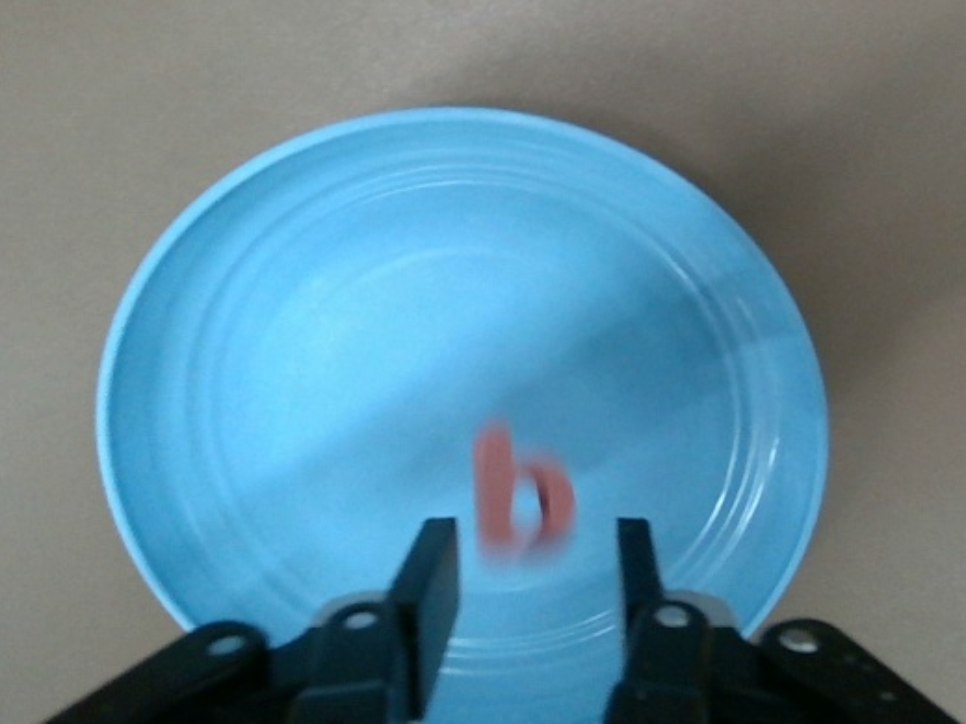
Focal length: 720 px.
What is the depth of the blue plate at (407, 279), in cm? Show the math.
True size ≈ 19.3 cm
Edges: (133, 280), (807, 540)
Size in the image = √((807 − 133)² + (540 − 280)²) = 722 px
Depth = focal length × true size ÷ size in the image = 720 × 19.3 ÷ 722 = 19.2 cm
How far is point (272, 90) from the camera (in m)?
0.191
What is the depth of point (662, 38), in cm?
19.0
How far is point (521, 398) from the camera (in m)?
0.210
